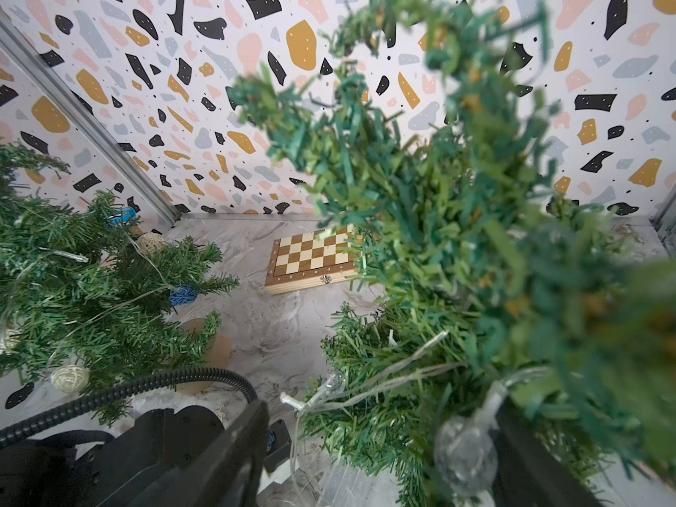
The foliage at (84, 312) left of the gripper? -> yes
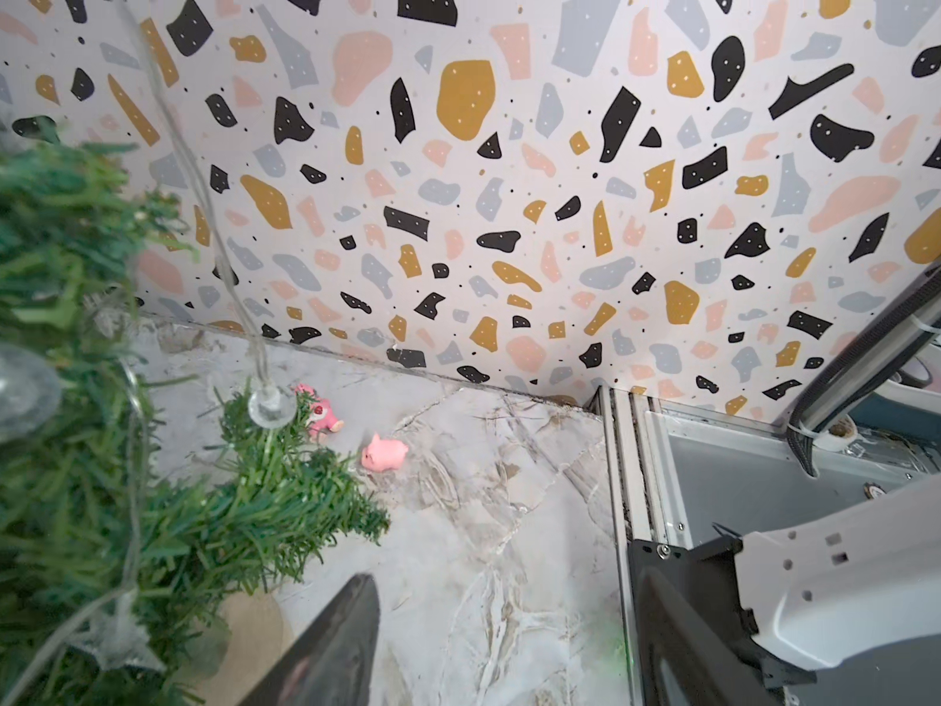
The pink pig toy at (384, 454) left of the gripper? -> yes
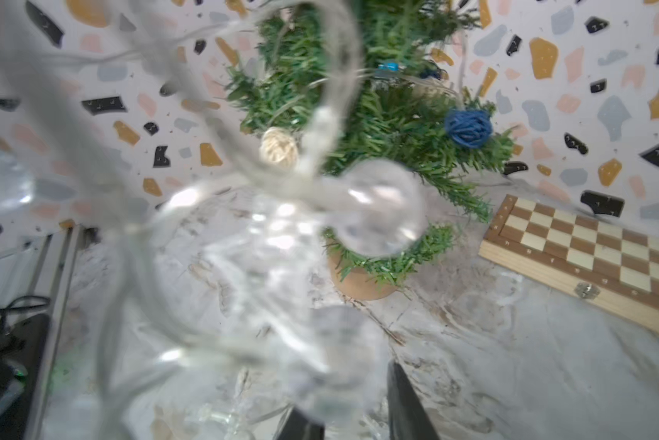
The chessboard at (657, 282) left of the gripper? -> no
